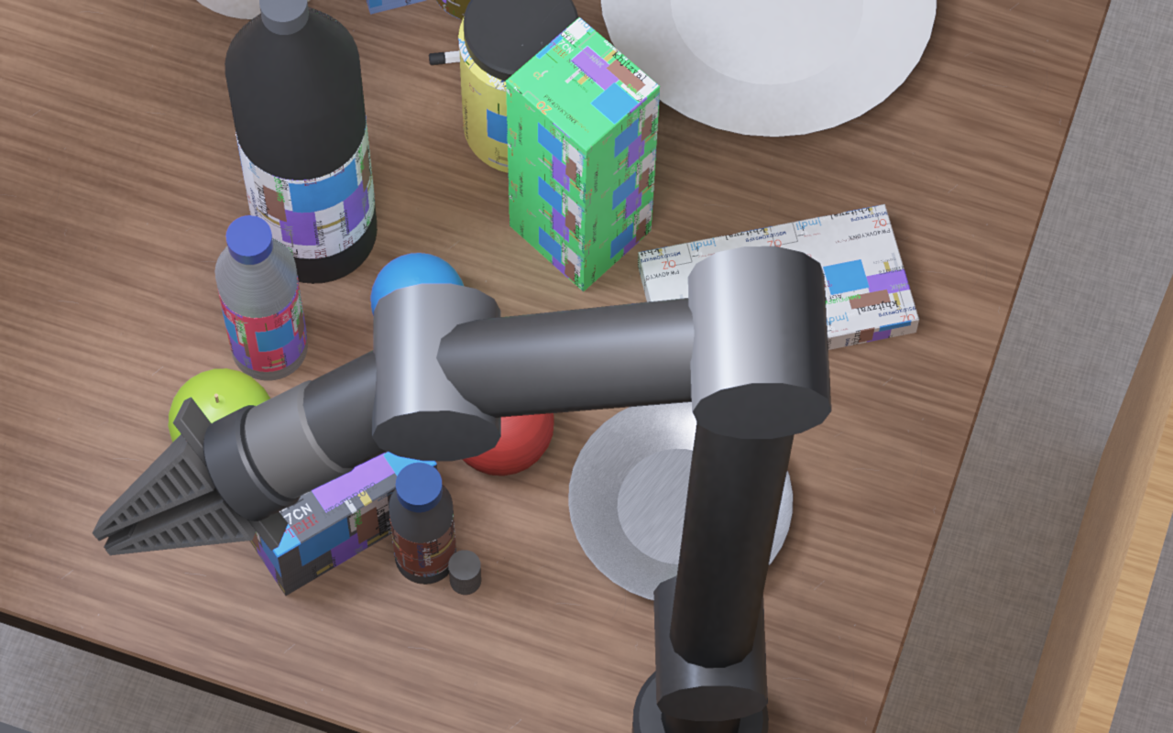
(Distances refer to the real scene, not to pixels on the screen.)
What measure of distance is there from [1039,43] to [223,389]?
664 millimetres

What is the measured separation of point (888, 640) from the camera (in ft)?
7.130

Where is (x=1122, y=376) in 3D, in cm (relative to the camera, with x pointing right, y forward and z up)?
(52.6, 315.2, -0.9)

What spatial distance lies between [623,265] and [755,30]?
0.216 m

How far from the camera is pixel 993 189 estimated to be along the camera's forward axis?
2.320 m

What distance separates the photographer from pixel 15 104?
234.1 centimetres

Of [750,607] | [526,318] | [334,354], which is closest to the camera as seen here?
[526,318]

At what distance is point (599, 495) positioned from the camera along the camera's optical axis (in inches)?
86.79

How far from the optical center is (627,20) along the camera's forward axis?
7.735ft

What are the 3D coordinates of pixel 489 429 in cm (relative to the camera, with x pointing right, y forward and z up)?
(-5.1, 169.5, -3.3)

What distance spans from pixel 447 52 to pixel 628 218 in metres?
0.212

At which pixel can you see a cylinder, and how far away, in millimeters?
(465,572), 2161 millimeters

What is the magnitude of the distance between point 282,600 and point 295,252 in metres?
0.246

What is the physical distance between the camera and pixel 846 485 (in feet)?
7.286

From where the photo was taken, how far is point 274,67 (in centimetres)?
204.7

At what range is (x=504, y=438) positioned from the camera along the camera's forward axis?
2.167 meters

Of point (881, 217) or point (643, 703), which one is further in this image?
point (881, 217)

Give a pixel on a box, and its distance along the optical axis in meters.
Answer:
[581,153], 2.102 meters

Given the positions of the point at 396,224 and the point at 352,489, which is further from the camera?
the point at 396,224
